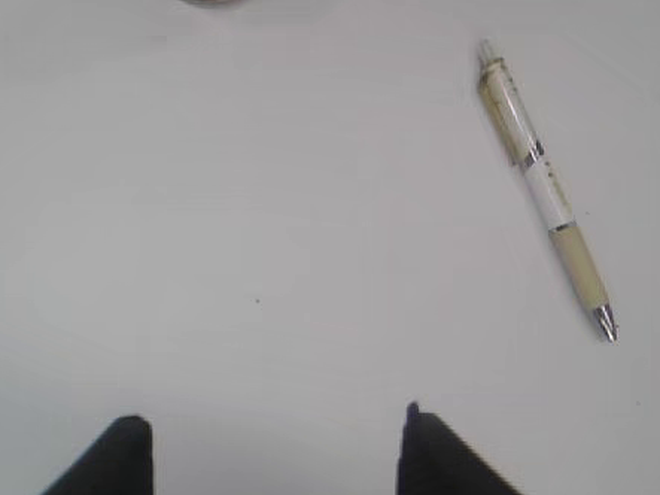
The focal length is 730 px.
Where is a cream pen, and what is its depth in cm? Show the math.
Location: (546, 194)
Opposite edges: (480, 53), (612, 342)
Apparent size = sqrt((612 - 480)^2 + (342 - 53)^2) = 318 px
True size: about 14.5 cm
Distance from the camera = focal length * true size / apparent size = 730 * 14.5 / 318 = 33.3 cm
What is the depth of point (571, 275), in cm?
33.0
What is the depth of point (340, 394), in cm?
31.8
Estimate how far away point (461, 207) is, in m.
0.336
